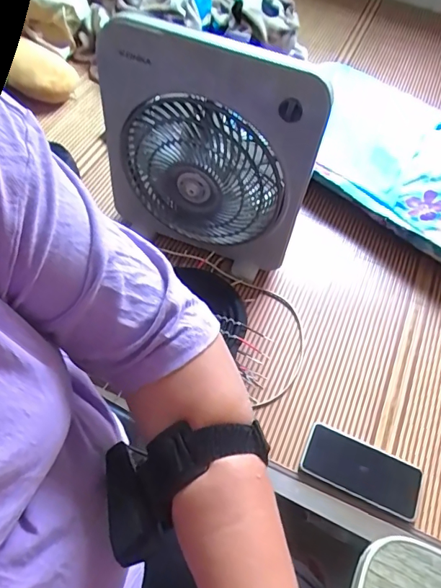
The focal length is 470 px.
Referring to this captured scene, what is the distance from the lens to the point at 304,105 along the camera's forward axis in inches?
22.27

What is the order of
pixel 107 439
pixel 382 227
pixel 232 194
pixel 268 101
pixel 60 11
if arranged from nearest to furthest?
pixel 107 439
pixel 268 101
pixel 232 194
pixel 382 227
pixel 60 11

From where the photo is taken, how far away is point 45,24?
3.558ft

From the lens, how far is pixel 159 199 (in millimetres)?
761

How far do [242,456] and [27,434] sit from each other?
121 mm

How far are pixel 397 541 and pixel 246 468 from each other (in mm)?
142

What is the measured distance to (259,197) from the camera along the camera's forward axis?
2.299ft

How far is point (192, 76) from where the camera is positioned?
0.604m

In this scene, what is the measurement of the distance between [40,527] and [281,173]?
20.77 inches

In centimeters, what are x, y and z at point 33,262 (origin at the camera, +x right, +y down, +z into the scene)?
(-9.7, -1.6, 24.2)

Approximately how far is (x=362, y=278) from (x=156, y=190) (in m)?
0.411

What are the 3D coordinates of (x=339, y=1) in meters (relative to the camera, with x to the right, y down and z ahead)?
(0.336, -0.824, 1.310)

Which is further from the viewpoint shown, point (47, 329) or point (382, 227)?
point (382, 227)

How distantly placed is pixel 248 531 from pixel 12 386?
146mm

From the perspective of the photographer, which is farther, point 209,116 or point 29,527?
point 209,116

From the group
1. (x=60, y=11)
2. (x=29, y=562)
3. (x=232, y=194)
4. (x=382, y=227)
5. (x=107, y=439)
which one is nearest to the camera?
(x=29, y=562)

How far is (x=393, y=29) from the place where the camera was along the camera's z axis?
1.094 meters

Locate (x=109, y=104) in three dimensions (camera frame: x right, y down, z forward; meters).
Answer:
(-0.161, -0.274, 0.675)

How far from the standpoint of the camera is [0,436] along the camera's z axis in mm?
227

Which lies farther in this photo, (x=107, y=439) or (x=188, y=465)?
(x=107, y=439)

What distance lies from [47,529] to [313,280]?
70.6 centimetres

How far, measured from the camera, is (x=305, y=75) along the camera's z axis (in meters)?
0.543

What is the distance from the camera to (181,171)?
0.691 meters
